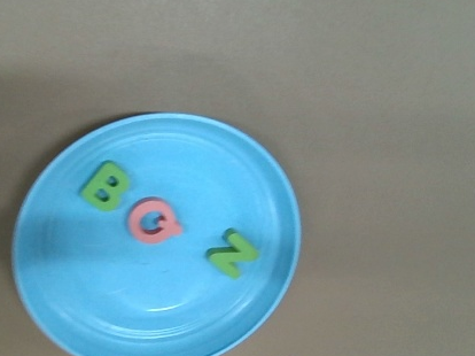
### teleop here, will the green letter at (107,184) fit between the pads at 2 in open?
yes

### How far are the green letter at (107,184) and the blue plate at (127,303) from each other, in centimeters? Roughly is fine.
10 cm

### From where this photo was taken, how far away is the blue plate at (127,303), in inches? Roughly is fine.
13 in

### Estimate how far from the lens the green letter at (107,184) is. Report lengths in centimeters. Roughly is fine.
29 cm

